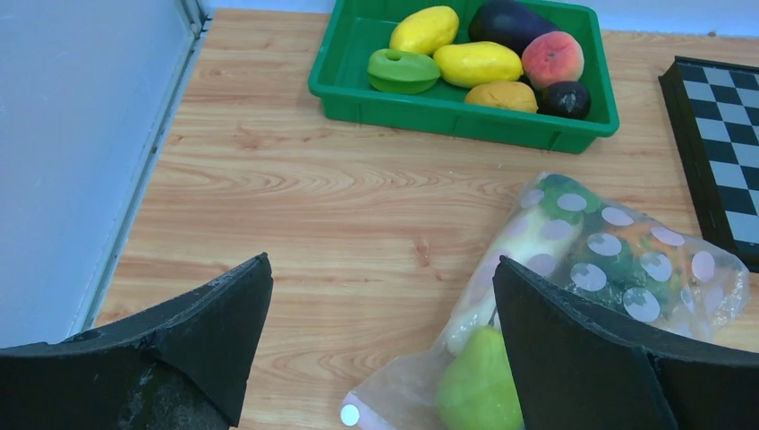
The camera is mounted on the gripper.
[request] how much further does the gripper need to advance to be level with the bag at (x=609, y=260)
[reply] 89mm
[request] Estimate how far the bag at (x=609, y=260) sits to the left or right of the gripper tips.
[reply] 180mm to the right
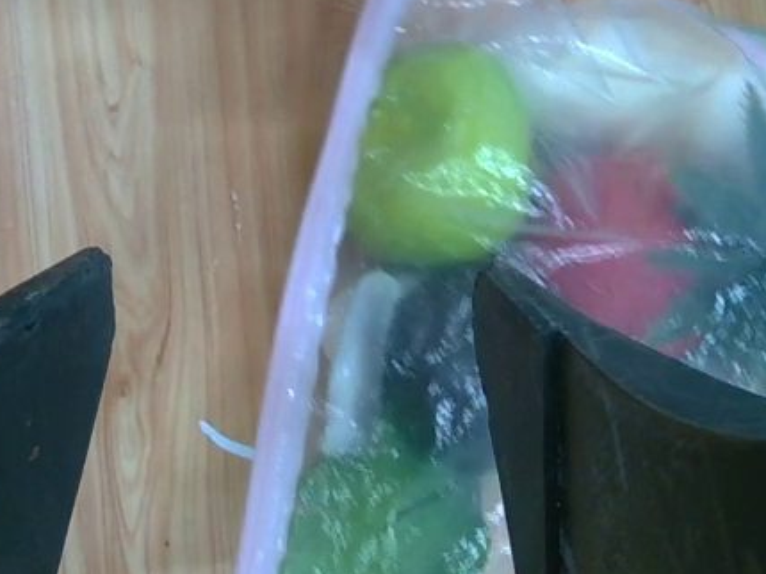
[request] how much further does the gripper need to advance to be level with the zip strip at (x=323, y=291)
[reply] 29mm
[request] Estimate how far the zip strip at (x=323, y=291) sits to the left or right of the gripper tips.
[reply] 6mm to the right
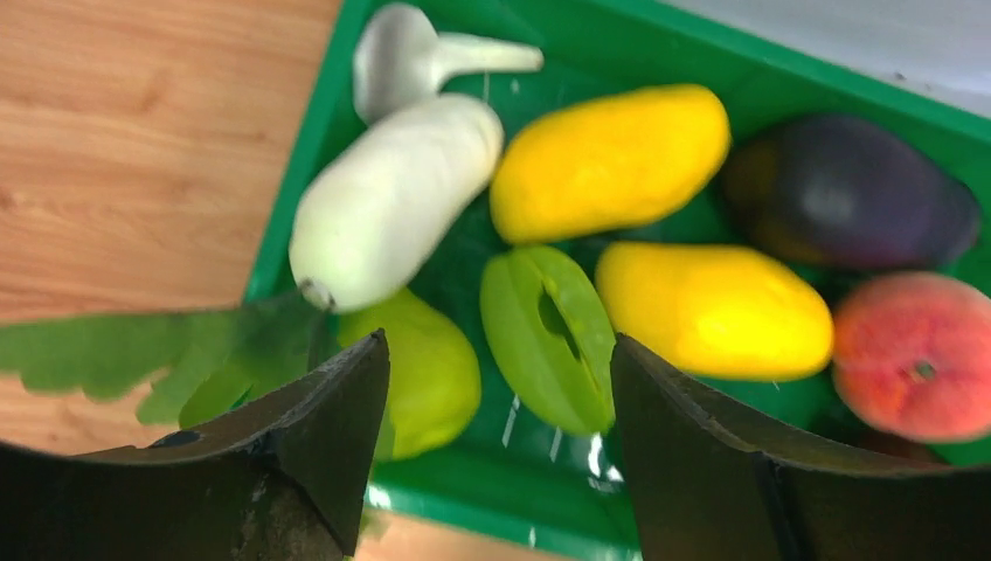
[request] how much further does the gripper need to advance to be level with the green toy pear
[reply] 22mm
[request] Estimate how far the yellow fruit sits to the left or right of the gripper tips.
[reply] 47mm to the right
